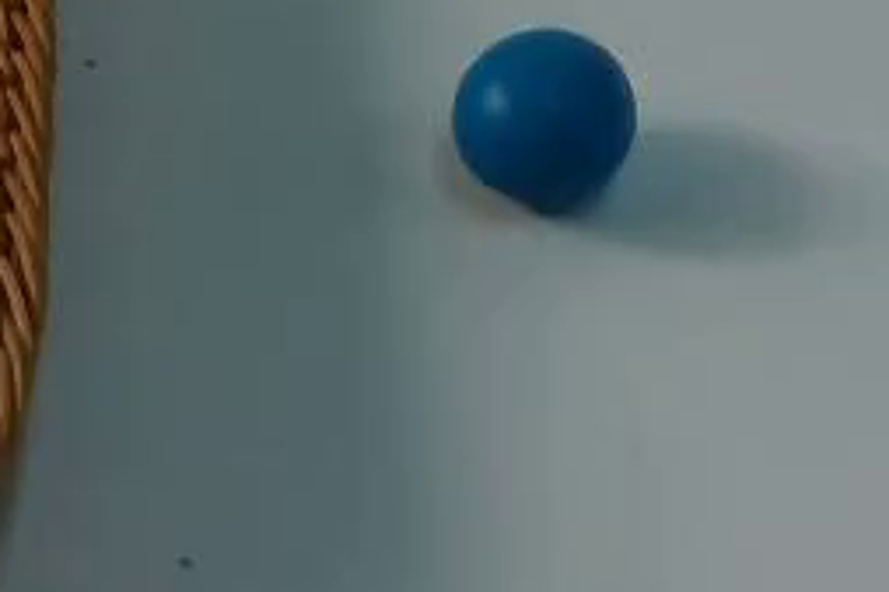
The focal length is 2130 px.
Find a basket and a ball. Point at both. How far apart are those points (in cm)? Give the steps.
Basket: at (12, 71), depth: about 46.6 cm
Ball: at (540, 120), depth: about 49.5 cm
Difference across the image: about 11.9 cm
Depth difference = 49.5 - 46.6 = 2.9 cm
Distance = sqrt(difference across the image^2 + depth difference^2) = sqrt(11.9^2 + 2.9^2) = 12.2 cm
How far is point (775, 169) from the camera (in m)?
0.53
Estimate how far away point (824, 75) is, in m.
0.55
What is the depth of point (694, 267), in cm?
50.8
